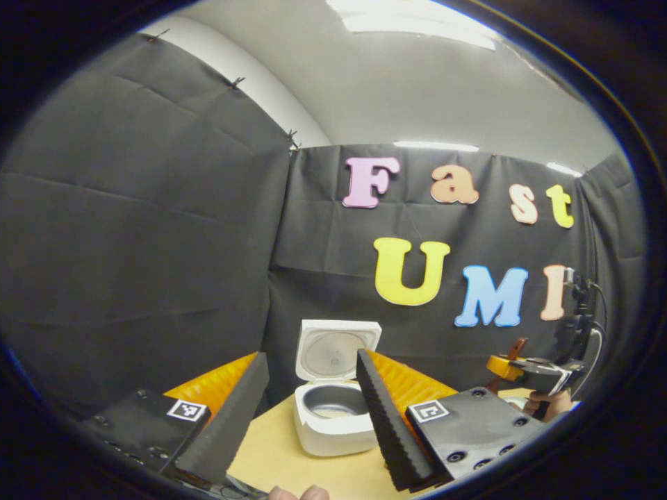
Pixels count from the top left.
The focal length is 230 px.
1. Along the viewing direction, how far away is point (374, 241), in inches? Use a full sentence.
The distance from the camera to point (374, 241) is 42.5 in.
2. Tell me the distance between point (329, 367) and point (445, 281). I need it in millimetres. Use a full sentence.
Measured in 3D, the distance from point (329, 367) to point (445, 281) is 665 mm.
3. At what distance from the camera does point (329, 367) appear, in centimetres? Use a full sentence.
Point (329, 367) appears at a camera distance of 66.1 cm.
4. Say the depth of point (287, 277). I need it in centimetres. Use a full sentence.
The distance from the camera to point (287, 277) is 115.1 cm.
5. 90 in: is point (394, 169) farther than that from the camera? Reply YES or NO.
NO.
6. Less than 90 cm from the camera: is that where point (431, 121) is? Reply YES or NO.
NO.
